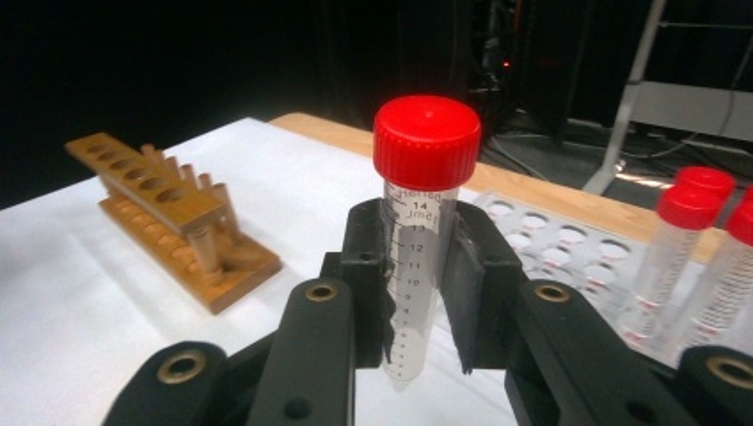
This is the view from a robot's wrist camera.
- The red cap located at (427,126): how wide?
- Around 1.6 cm across.
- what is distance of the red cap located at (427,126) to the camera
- I'd say 5.9 cm.
